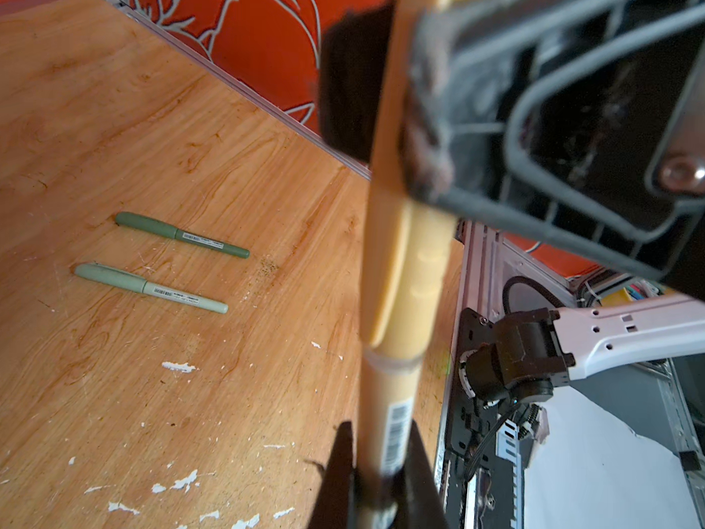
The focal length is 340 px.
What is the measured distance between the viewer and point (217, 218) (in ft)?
1.405

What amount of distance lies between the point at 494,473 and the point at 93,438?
421mm

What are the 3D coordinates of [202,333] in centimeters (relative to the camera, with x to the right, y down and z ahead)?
(-15.3, 6.5, 36.2)

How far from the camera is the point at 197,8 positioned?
1.842ft

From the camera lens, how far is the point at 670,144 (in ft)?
0.208

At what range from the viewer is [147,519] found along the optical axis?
0.934 feet

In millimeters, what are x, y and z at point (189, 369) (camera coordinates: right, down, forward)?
(-156, 94, 342)

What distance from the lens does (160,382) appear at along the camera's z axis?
1.076 ft

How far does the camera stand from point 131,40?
0.501m

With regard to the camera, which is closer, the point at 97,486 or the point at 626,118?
the point at 626,118

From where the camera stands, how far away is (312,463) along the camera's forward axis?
13.71 inches

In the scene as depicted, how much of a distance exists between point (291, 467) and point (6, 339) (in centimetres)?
26.1

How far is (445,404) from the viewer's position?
0.444m

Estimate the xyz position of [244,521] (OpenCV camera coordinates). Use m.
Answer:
(-0.091, 0.204, 0.308)

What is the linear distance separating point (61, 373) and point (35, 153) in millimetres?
227

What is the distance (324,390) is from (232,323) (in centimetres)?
12.1

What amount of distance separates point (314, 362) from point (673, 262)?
35.7 centimetres

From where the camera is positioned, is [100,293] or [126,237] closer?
[100,293]

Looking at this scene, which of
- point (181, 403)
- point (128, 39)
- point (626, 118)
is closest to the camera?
point (626, 118)

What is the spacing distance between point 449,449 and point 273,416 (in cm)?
21.6

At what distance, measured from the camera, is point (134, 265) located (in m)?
0.364

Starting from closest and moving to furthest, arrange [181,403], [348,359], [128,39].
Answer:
[181,403] < [348,359] < [128,39]

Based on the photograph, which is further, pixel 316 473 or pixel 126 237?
pixel 126 237
